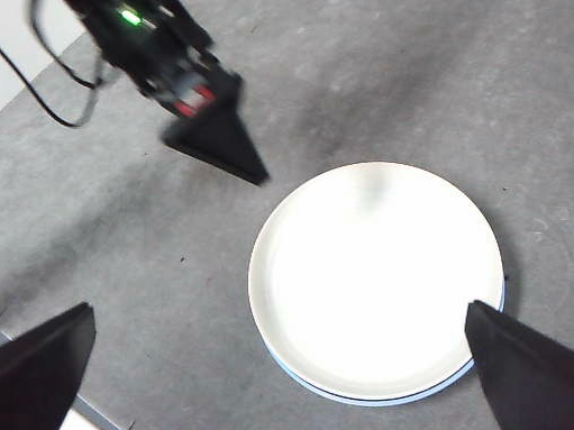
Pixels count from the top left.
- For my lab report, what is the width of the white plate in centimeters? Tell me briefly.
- The white plate: about 20.4 centimeters.
